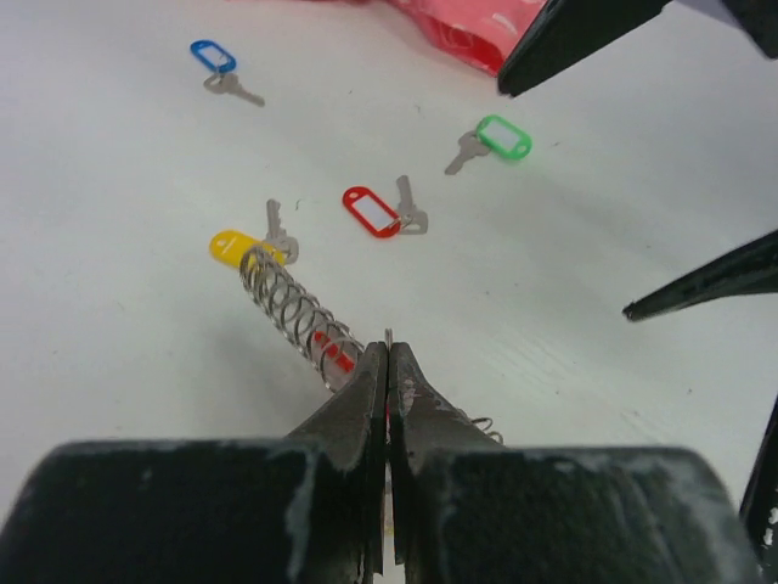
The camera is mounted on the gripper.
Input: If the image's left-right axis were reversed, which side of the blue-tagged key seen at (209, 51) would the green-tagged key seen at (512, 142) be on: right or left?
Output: left
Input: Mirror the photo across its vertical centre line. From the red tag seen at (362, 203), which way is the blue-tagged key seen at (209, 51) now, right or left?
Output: right
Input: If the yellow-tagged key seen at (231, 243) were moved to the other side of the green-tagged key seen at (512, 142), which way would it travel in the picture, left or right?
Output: right
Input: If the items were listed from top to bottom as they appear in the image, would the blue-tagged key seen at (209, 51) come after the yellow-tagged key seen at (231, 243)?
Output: no
